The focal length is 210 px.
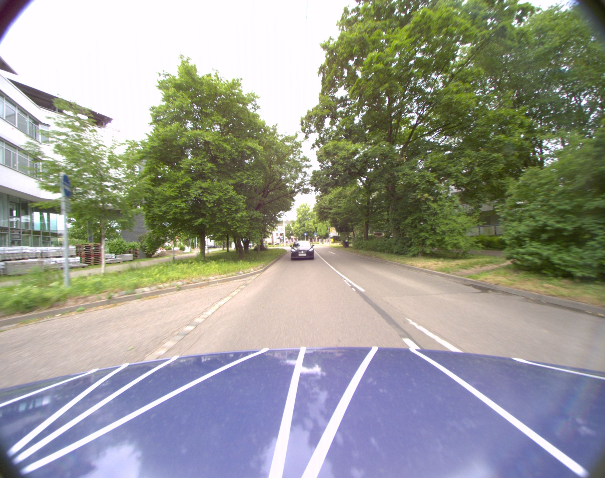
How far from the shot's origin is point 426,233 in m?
11.2

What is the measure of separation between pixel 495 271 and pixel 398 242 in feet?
18.6

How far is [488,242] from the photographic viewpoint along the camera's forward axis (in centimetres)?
1909

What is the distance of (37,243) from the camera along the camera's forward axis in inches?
821

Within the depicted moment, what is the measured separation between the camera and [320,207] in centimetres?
3194

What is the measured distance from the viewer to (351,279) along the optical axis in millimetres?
8760

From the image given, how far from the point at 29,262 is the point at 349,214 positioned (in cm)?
2811

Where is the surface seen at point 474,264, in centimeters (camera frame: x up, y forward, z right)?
(-106, 992, 799)

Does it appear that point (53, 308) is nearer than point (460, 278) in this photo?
Yes

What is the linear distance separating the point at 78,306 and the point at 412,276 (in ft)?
34.9

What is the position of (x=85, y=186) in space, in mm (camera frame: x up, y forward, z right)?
(1737, 6747, -6922)

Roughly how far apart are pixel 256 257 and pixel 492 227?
85.9 feet

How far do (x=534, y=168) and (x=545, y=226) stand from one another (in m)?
13.9

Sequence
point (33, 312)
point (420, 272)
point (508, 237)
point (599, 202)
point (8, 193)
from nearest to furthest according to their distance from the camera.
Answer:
point (33, 312) → point (599, 202) → point (508, 237) → point (420, 272) → point (8, 193)

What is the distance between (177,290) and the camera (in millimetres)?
6523

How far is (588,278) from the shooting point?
486cm

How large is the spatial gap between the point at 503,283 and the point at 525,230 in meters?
1.66

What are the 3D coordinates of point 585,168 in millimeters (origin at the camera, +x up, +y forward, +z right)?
(1589, 4620, 6127)

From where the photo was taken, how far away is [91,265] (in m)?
16.3

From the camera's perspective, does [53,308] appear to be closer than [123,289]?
Yes

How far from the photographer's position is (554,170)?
18.0 feet

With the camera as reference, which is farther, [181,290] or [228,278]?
[228,278]

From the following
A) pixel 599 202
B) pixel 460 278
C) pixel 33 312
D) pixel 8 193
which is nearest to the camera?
pixel 33 312
